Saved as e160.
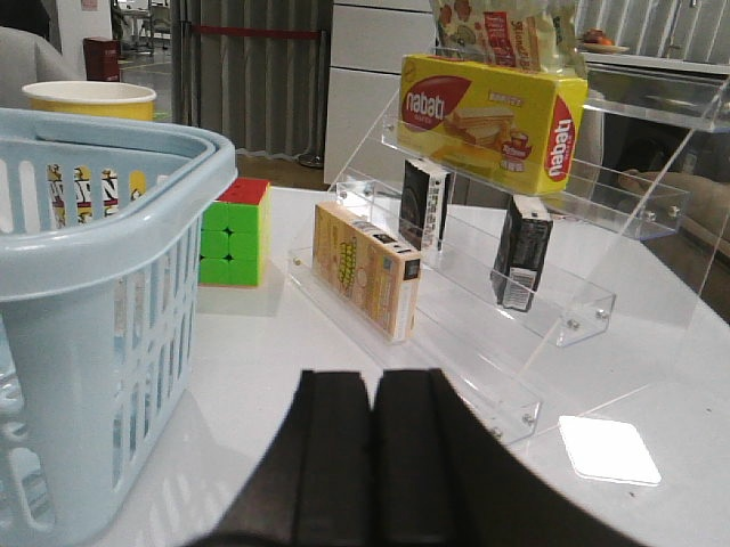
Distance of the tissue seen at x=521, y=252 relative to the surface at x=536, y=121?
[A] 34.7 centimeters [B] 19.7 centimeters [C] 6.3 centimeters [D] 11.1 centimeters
D
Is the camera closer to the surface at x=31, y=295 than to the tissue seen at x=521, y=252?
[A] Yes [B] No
A
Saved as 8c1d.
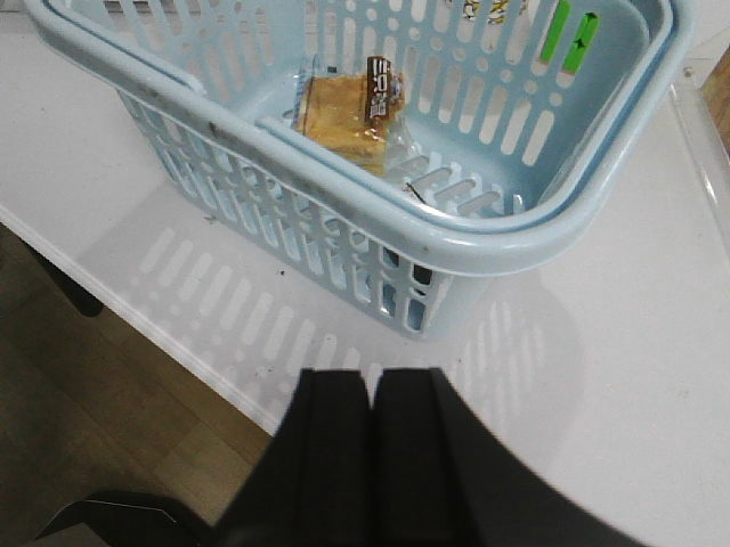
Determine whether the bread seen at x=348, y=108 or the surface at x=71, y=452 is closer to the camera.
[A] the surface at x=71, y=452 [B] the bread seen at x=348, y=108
B
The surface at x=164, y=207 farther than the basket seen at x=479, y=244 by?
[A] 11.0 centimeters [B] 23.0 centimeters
B
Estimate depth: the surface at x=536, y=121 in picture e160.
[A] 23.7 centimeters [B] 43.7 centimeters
B
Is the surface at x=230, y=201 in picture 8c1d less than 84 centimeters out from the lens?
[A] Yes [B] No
A
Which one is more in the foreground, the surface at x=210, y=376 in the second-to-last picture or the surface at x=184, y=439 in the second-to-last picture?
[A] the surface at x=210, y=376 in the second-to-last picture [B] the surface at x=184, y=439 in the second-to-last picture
B
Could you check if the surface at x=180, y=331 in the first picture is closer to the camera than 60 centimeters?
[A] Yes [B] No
A
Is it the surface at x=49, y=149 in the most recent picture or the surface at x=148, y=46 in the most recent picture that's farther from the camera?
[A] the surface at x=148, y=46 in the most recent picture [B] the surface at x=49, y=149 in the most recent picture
B
